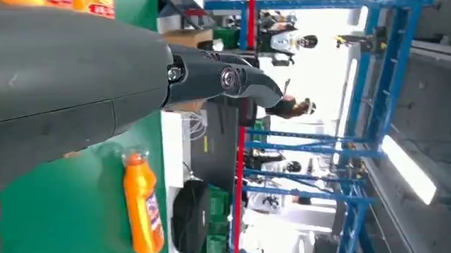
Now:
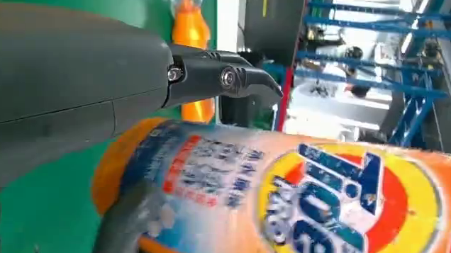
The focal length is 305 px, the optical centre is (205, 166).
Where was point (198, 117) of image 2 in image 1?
[149, 248]
